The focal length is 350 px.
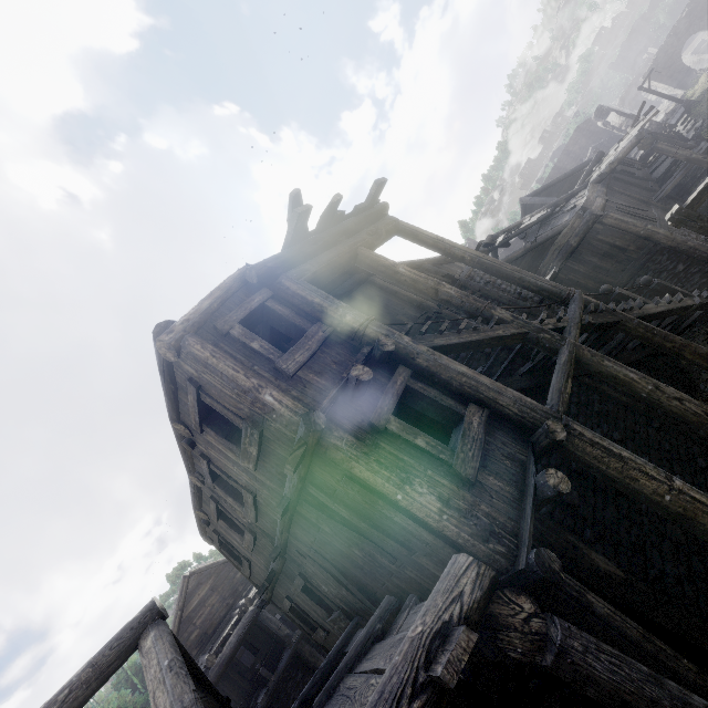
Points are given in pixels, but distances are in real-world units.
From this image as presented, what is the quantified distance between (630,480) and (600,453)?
493 mm

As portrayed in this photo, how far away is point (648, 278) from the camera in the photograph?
34.1ft

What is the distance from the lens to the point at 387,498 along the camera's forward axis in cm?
439

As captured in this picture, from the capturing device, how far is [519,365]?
9.79 meters

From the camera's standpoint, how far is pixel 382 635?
4.57m

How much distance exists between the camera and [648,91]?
2906cm

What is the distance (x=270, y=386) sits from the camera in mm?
4918

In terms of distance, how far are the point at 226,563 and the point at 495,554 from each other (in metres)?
19.5

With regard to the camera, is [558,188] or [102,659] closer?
[102,659]

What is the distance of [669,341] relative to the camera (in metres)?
7.90

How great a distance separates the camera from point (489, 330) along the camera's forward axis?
6.81 meters

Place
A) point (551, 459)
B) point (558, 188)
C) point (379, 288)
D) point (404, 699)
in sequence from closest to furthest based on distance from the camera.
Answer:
1. point (404, 699)
2. point (551, 459)
3. point (379, 288)
4. point (558, 188)

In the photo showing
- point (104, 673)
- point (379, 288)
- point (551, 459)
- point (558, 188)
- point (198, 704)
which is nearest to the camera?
point (198, 704)

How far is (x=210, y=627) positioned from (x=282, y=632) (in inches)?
169

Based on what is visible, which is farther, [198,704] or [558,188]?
[558,188]

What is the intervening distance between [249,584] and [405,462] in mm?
18737

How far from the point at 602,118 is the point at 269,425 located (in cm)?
4828

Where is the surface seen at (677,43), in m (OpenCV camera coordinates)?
(36.82, -35.31, 40.28)

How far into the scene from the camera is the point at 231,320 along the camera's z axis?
5.66m

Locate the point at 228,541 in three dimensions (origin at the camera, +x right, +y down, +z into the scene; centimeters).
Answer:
(-359, 536, 1012)

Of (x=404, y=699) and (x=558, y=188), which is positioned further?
(x=558, y=188)

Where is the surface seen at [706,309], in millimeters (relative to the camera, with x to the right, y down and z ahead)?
(10303, -1310, 10352)

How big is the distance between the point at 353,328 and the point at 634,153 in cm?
4739
